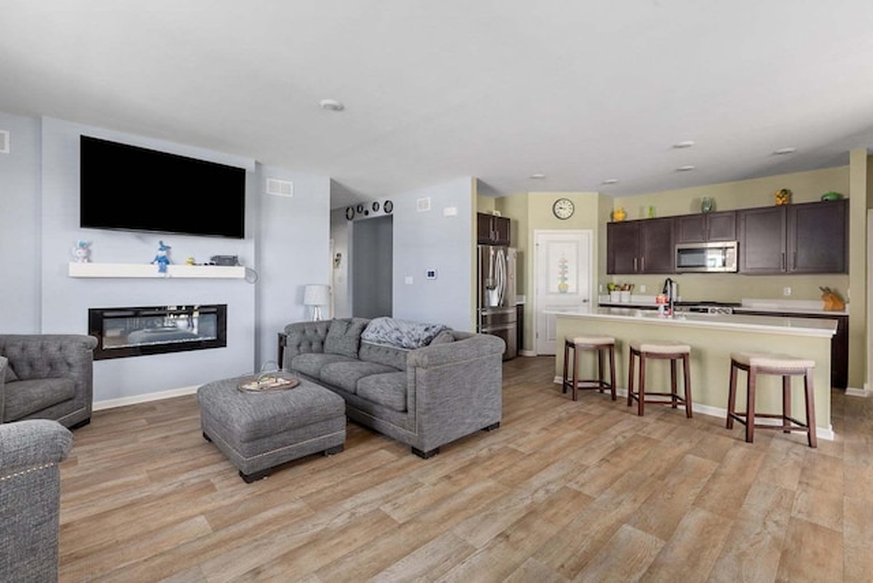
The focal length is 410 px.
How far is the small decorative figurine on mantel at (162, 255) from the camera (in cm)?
423.8
